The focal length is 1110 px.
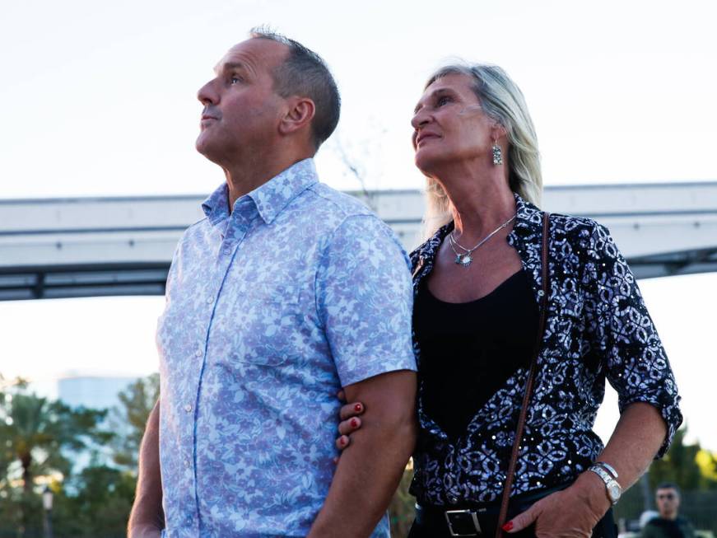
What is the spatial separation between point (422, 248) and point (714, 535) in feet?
70.0

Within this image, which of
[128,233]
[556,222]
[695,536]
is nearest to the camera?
[556,222]

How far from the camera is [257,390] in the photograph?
2.63 metres

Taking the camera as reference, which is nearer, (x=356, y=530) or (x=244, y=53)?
(x=356, y=530)

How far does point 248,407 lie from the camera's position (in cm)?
263

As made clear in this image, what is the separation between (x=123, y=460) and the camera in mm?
34687

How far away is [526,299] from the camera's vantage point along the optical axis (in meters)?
2.83

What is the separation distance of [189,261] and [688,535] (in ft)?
22.8

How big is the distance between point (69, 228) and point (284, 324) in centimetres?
1385

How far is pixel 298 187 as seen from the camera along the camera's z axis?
2.96 meters

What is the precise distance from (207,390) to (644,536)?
6.94 m

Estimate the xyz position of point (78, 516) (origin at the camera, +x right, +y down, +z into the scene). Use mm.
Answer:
(-8253, 7307, 32815)

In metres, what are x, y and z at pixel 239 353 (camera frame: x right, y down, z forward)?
(-0.28, 0.20, 2.65)

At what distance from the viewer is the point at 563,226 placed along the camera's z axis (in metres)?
2.96

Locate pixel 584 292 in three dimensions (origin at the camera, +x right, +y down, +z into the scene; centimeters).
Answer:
(58, 6, 286)

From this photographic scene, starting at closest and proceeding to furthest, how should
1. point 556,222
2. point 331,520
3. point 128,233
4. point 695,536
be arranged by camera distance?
point 331,520 < point 556,222 < point 695,536 < point 128,233

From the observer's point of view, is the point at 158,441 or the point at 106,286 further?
the point at 106,286

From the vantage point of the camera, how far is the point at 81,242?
15837 mm

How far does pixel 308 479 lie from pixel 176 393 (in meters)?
0.42

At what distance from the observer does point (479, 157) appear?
318cm

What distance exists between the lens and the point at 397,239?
9.26ft

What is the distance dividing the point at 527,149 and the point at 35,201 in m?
13.7

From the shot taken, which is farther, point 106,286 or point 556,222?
point 106,286
